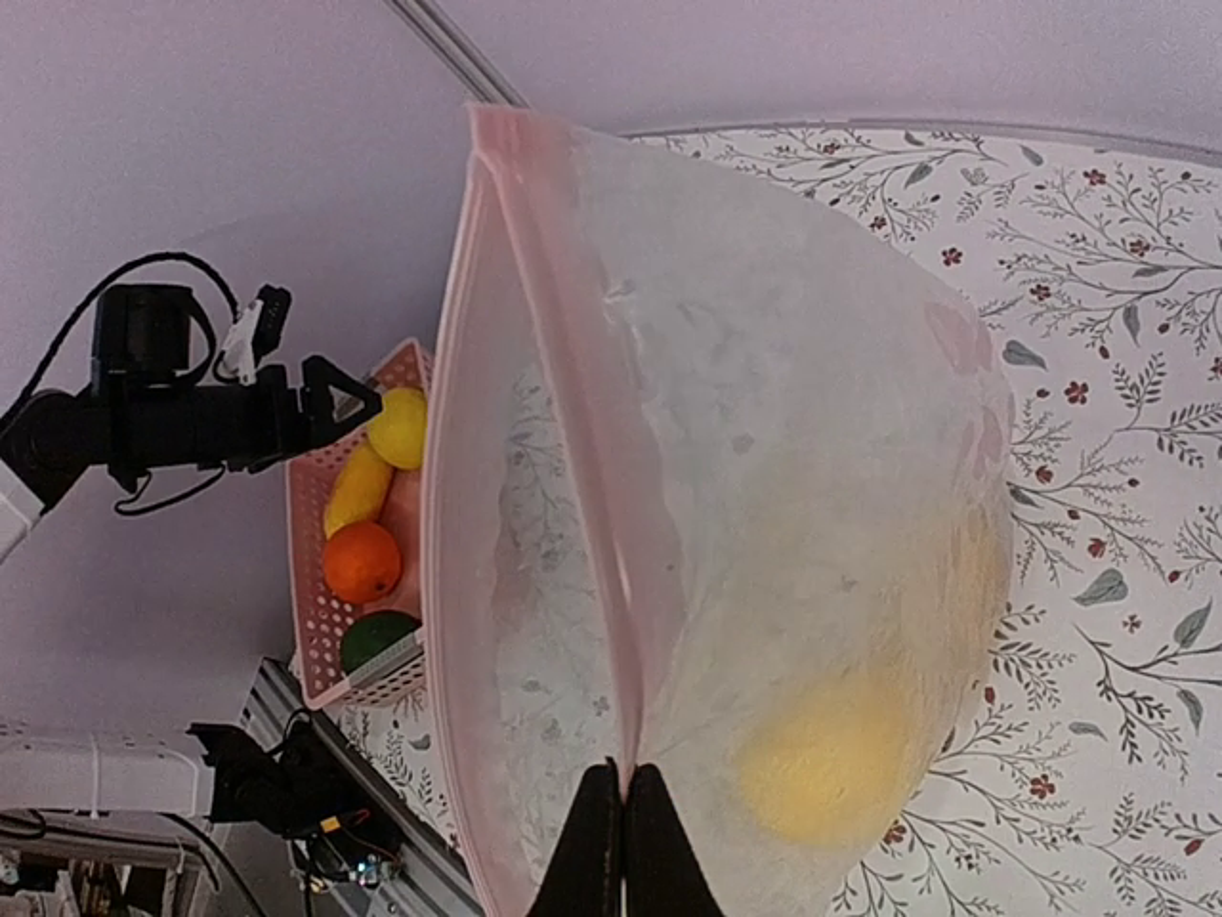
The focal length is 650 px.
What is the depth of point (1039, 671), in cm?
29.4
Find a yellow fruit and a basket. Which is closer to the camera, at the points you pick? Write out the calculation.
Yellow fruit: pixel (396, 430), depth: about 57.6 cm
Basket: pixel (392, 673), depth: about 48.0 cm
Depths: 48.0 < 57.6
Closer to the camera: basket
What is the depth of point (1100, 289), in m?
0.35
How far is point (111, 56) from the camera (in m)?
0.39
